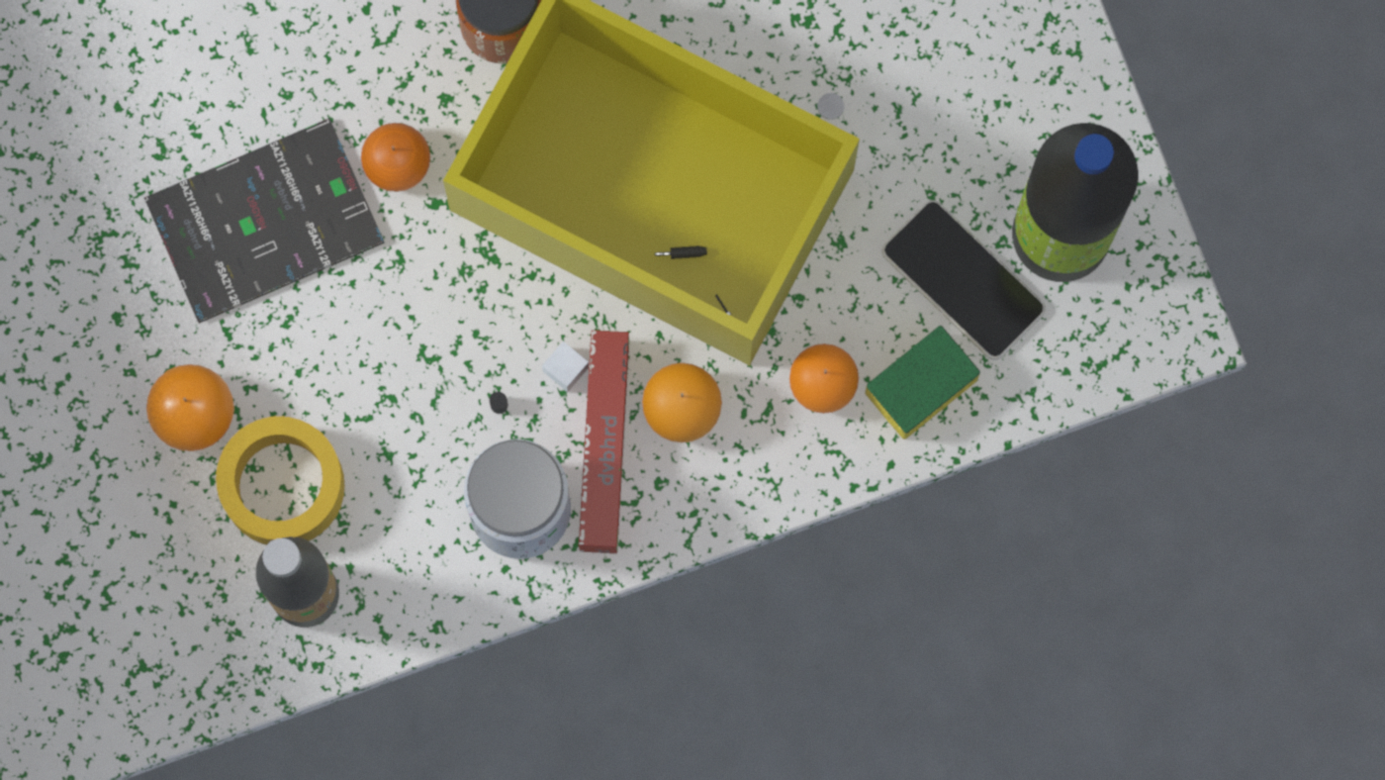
1. what depth is the point at (273, 287) at
About 3.79 metres.
2. Which object, the bottle at (1074, 201) or the point at (608, 607), has more distance to the camera?
The point at (608, 607).
3. Give me the depth of the phone at (964, 279).
About 3.79 metres.
4. What is the depth value of the point at (756, 134)?
About 3.82 metres.
5. What's the distance to the book at (263, 220) from the camera position?
About 3.80 metres.
6. does the sponge at (922, 382) exceed 2.5 metres in distance from the camera
Write 1 for yes and 0 for no.
1
7. Work out how far the point at (578, 153) is from the camera's viewpoint.
About 3.82 metres.
